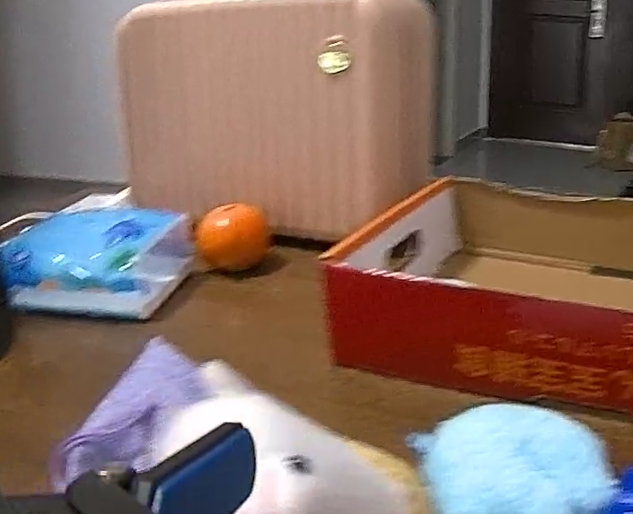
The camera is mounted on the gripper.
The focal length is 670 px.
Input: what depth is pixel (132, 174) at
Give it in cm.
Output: 68 cm
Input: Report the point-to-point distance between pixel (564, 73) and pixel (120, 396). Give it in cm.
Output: 466 cm
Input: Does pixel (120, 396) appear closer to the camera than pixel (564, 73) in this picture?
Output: yes
